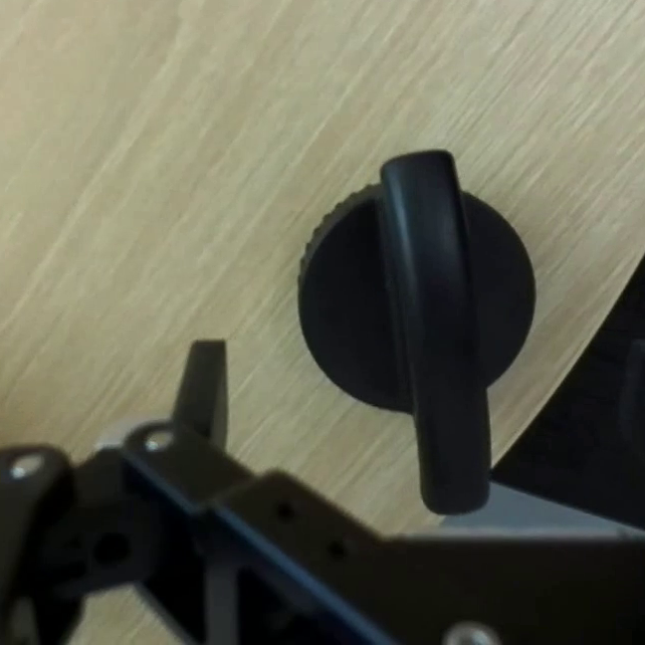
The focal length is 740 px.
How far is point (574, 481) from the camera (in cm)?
108.1
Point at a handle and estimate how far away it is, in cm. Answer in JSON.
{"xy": [423, 214], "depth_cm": 16.3}
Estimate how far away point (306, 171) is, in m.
0.220
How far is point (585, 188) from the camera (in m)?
0.222
